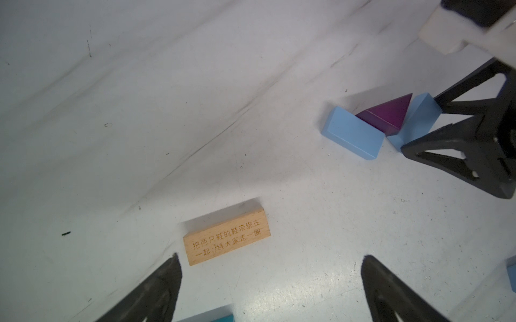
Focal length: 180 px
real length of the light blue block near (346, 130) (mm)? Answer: 62
